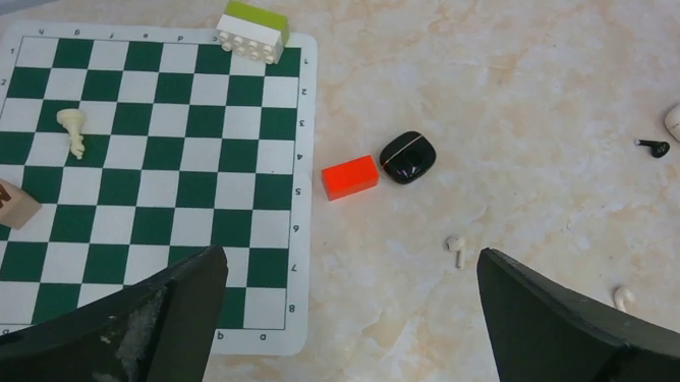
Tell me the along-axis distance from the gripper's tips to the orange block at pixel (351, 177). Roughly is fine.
8 in
